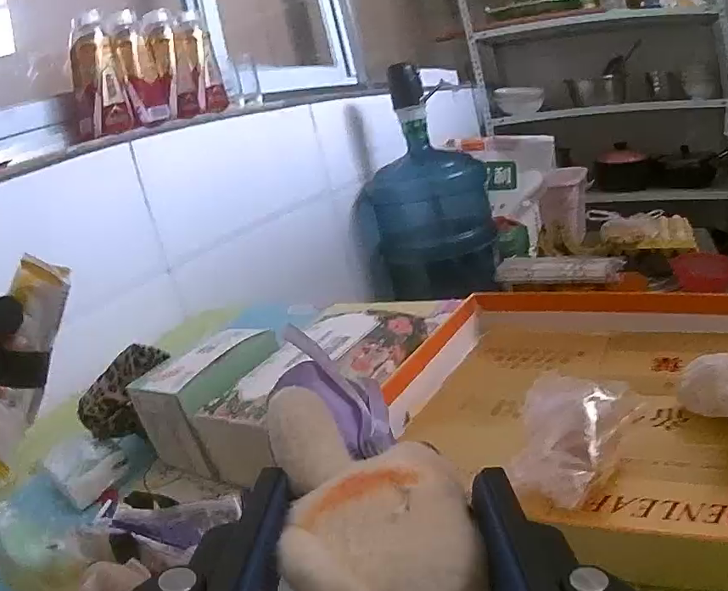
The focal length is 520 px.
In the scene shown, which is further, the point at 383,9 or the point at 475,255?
the point at 383,9

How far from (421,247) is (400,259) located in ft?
0.20

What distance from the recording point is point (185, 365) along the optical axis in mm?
321

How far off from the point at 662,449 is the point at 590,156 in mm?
2052

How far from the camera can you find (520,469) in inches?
8.55

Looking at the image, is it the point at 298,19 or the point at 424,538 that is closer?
the point at 424,538

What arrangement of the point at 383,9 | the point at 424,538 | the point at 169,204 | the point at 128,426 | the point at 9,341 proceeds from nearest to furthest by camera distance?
the point at 424,538, the point at 9,341, the point at 128,426, the point at 169,204, the point at 383,9

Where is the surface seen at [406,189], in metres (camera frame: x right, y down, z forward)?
(0.087, -0.220, 1.062)

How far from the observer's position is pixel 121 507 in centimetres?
24.4

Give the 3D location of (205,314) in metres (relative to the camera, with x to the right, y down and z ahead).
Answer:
(-0.215, 0.023, 0.685)

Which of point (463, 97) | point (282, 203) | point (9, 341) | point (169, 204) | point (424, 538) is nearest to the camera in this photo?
point (424, 538)

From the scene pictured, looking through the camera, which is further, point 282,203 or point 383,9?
point 383,9

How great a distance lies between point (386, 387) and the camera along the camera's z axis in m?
0.30

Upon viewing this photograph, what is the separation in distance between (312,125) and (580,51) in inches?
60.13

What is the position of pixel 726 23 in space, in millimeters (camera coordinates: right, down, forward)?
(1243, -996, 1308)

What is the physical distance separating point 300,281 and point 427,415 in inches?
25.57

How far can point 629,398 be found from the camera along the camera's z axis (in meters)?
0.22

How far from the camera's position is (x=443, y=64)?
1968 millimetres

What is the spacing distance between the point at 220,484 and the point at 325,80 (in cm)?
111.2

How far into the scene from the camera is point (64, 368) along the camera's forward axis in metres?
0.53

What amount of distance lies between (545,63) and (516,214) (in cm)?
108.9

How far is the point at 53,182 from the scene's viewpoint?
1.753 ft

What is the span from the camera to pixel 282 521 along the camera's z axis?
97mm
